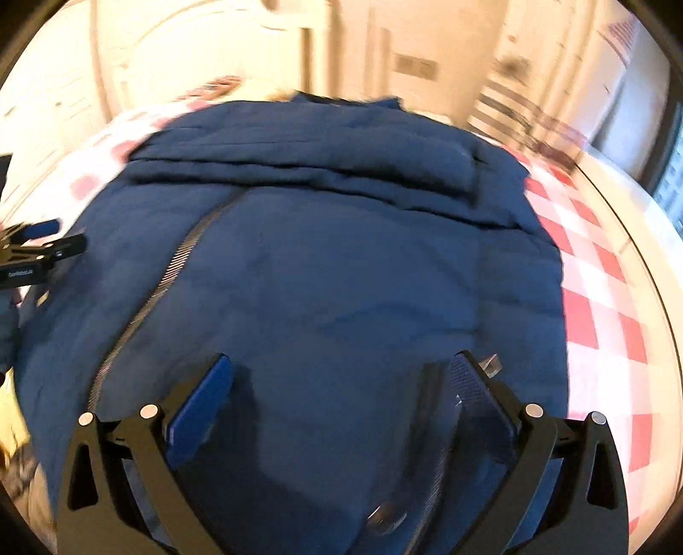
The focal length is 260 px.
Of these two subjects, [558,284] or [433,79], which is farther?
[433,79]

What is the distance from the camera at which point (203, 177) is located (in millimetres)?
193

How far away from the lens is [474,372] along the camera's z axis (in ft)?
0.279

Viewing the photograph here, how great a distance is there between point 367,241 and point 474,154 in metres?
0.150

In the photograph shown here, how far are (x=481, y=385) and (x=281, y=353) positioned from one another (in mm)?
83

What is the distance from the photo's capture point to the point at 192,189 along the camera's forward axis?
0.191 meters

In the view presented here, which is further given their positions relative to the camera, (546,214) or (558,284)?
(546,214)

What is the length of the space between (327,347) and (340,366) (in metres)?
0.010

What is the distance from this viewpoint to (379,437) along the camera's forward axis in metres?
0.092

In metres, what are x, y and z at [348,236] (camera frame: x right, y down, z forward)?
(0.003, -0.026, 0.150)

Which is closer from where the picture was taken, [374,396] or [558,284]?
[374,396]

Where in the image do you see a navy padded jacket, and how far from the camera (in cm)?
(325, 265), 13.8 cm

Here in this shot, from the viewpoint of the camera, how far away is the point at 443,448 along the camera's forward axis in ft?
0.288

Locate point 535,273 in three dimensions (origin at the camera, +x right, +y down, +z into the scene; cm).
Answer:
(11.9, -0.5, 13.5)

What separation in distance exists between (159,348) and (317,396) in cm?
8.3

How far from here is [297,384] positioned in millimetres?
104

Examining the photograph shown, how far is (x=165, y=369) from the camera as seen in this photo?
0.329 ft

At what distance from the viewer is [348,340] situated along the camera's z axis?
4.60 inches
